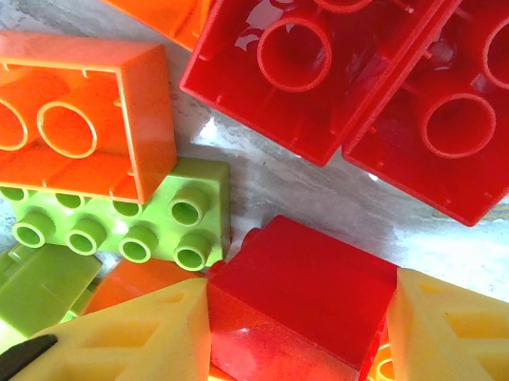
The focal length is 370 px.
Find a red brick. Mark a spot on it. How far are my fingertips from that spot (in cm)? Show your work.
Where the fingertips would meet: pixel (299, 293), depth ≈ 9.3 cm
Red brick: pixel (295, 306), depth ≈ 8.1 cm
Forward = object depth − fingertip depth = 8.1 − 9.3 = -1.2 cm
Right of the fingertips ≈ -0.1 cm
Down from the fingertips ≈ -0.2 cm
Total distance = √(forward² + right² + down²) = √((-1.2)² + (-0.1)² + (-0.2)²) = 1.2 cm
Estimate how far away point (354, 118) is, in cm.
6.7
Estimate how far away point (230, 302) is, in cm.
8.2
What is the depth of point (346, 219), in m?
0.107
